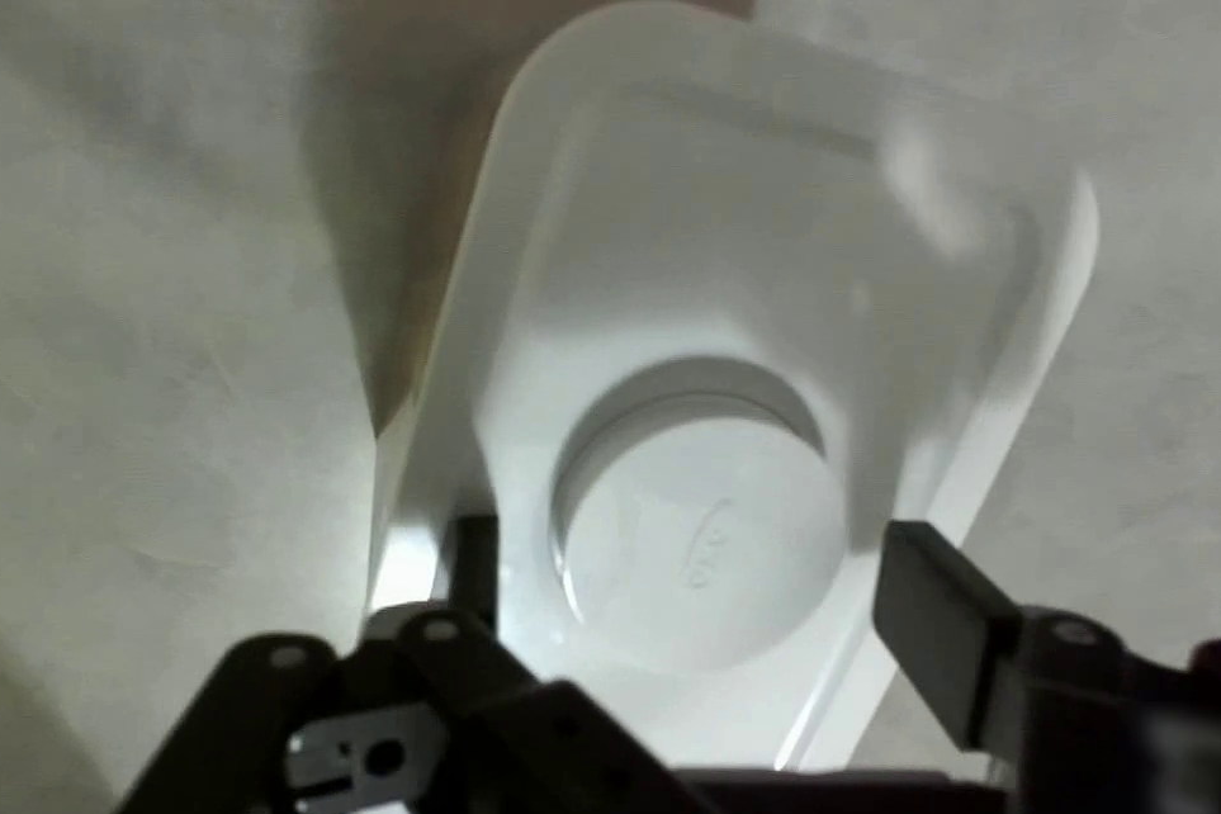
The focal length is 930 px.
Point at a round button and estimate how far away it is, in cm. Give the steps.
Location: (700, 496)
Edge pixels: (592, 635), (794, 434)
Size in the image = sqrt((794 - 592)^2 + (635 - 434)^2) = 285 px
Physical size ≈ 4.9 cm
Depth = focal length * physical size / size in the image = 930 * 4.9 / 285 = 16.0 cm
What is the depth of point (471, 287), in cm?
14.9
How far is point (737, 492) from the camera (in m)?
0.16
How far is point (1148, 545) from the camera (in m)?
0.39
